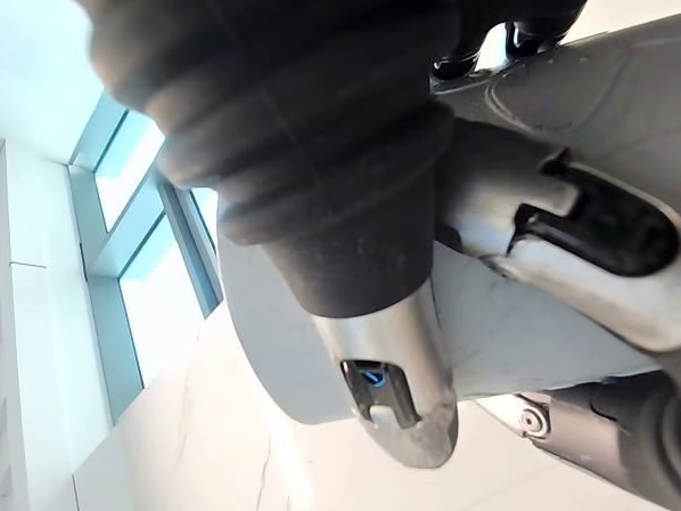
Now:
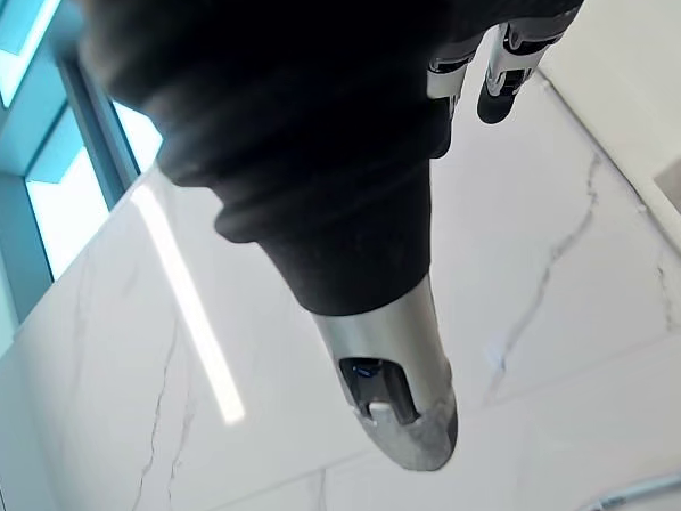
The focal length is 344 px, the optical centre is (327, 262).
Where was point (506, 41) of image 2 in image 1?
on the gripper
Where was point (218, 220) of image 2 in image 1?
on the gripper
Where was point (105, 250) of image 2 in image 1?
[218, 331]
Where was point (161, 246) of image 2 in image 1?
hidden
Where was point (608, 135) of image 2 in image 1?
hidden
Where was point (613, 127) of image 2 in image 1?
hidden
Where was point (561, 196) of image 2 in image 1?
hidden
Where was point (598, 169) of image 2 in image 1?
hidden
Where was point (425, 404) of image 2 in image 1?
on the gripper
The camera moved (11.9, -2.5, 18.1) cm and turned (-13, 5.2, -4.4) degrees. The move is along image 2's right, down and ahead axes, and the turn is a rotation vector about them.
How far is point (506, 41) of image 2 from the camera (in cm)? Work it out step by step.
Match in image 1: it moves with the camera, so can't triangulate
Depth by eye ≈ 12.8 cm
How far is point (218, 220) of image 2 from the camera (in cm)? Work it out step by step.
Match in image 1: it moves with the camera, so can't triangulate
Depth by eye ≈ 6.2 cm
